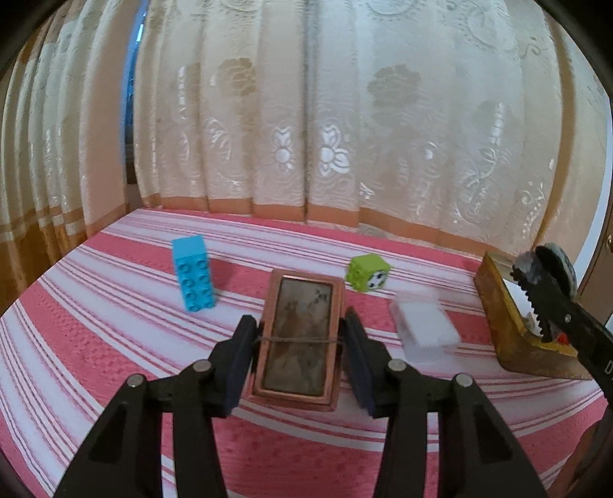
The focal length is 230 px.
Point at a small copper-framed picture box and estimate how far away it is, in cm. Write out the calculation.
Position in the image: (303, 330)
Endpoints: (263, 333), (338, 346)
Span in pixels = sqrt((338 - 263)^2 + (346 - 333)^2) = 76 px
Actual span: about 3.6 cm
Depth = focal length * actual span / span in pixels = 230 * 3.6 / 76 = 10.9 cm
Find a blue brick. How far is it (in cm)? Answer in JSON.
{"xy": [194, 278], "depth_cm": 19.4}
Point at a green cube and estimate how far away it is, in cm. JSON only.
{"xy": [368, 274], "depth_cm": 24.8}
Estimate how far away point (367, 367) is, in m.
0.078
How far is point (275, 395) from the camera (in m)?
0.096
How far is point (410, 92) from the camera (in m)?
0.257
